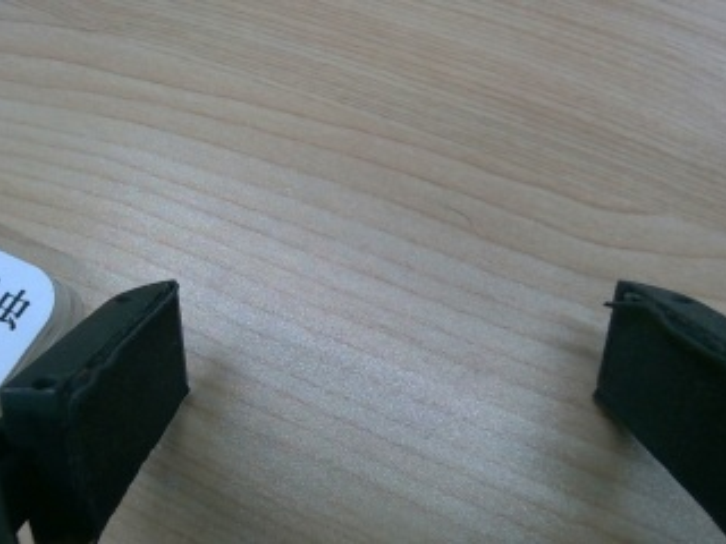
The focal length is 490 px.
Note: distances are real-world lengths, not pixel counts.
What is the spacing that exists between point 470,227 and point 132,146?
0.089 meters

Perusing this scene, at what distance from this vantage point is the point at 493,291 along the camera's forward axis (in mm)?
109

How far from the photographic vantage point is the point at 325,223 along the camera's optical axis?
0.382 feet

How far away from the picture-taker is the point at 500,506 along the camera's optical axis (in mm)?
91

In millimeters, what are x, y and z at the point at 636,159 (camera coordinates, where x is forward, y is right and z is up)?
(123, 67, 28)

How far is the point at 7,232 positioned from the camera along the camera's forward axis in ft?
0.384

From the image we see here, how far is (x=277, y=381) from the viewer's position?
101 millimetres

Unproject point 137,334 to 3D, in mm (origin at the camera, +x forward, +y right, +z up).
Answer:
(69, -32, -9)

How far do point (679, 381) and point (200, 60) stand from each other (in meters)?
0.138

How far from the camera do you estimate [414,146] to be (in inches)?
4.94

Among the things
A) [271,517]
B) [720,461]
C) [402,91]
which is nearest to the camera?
[720,461]

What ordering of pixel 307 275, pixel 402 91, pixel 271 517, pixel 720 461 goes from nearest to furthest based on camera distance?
pixel 720 461 → pixel 271 517 → pixel 307 275 → pixel 402 91

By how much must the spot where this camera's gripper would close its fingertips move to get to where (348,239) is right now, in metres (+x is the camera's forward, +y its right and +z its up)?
(0.002, -0.009, 0.014)

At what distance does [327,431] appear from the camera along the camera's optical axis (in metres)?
0.097

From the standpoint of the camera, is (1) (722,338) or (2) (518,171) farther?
(2) (518,171)

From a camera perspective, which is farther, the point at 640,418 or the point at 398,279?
the point at 398,279

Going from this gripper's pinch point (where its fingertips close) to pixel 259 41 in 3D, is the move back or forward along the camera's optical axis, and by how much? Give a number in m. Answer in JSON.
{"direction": "forward", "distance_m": 0.030}

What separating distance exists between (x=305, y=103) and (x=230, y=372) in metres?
0.074

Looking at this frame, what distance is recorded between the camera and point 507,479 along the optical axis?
93 mm

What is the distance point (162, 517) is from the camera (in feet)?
0.298

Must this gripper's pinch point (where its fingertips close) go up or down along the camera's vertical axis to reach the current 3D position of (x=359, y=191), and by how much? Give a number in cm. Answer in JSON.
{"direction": "up", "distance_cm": 2.6}

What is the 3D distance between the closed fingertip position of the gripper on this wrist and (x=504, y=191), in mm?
39

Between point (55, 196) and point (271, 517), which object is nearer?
point (271, 517)

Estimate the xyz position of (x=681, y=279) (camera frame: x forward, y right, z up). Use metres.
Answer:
(0.109, 0.070, -0.002)

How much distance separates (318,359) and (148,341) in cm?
3.9

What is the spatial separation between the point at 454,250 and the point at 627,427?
0.161 ft

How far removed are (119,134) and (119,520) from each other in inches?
3.69
